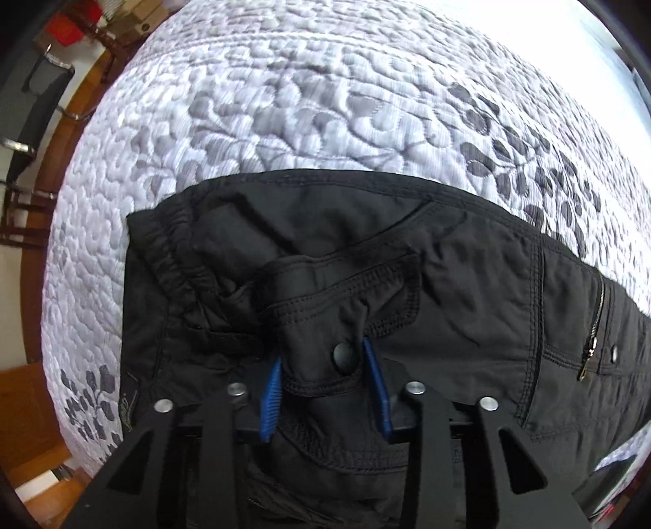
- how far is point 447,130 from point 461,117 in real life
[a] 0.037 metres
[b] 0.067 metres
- [a] 0.037 metres
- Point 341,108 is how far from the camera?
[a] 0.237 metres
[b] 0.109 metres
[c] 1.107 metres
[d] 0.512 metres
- [a] 0.237 metres
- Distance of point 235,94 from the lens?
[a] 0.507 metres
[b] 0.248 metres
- [b] 0.248 metres
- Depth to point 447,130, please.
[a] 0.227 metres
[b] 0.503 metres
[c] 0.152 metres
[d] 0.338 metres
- [a] 0.227 metres
